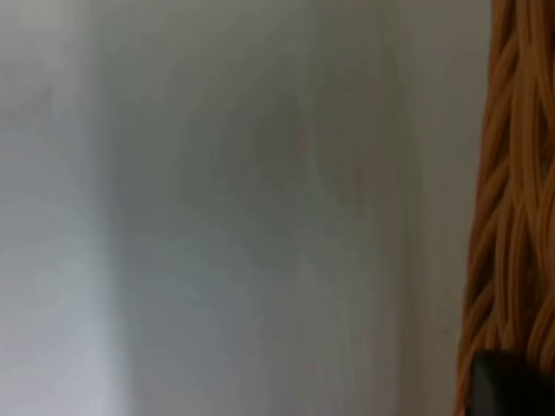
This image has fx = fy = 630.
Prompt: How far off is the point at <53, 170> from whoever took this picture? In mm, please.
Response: About 144 millimetres.

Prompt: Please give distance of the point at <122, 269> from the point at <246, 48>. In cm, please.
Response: About 6.3 centimetres.

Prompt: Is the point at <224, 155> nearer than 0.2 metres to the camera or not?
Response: Yes.

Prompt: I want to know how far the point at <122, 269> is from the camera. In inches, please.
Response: About 6.1 inches.

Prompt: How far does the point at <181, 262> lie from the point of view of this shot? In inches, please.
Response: About 6.3 inches.

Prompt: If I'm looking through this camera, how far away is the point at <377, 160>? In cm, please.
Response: About 18.5 centimetres.

